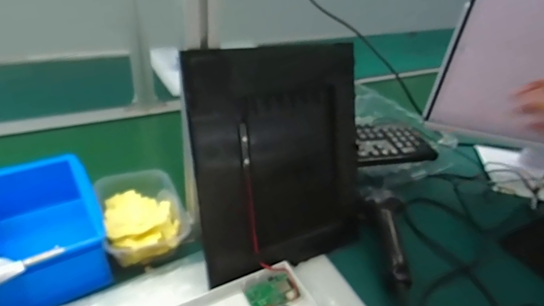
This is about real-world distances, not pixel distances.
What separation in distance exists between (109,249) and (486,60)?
56.9 cm

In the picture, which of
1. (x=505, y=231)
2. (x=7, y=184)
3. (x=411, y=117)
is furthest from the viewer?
(x=411, y=117)

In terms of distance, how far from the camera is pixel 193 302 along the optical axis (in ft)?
1.442

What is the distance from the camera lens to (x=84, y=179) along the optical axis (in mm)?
510

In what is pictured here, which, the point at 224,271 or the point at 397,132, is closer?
the point at 224,271

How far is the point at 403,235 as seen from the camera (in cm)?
58.3

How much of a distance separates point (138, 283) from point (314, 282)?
0.741ft

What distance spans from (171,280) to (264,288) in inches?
4.74

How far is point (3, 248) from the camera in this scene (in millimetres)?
501

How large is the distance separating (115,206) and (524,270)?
0.590 metres

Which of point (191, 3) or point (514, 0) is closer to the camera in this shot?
point (191, 3)

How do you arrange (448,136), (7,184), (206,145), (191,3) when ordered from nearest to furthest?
(191,3) < (206,145) < (7,184) < (448,136)

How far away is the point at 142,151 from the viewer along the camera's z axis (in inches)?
34.21

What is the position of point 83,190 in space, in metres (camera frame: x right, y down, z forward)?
(-0.250, 0.050, 0.491)

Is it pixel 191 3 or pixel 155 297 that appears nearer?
pixel 191 3

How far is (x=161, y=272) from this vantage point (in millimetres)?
489

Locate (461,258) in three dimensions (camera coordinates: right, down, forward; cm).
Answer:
(28.5, 15.7, 55.5)

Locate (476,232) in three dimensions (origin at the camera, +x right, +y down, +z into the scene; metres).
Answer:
(0.324, 0.125, 0.586)

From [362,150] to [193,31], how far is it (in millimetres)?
364

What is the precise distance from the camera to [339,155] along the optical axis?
20.62 inches

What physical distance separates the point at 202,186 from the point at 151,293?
0.153 metres

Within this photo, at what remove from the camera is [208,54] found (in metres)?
0.404

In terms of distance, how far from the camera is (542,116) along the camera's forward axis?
40.6cm
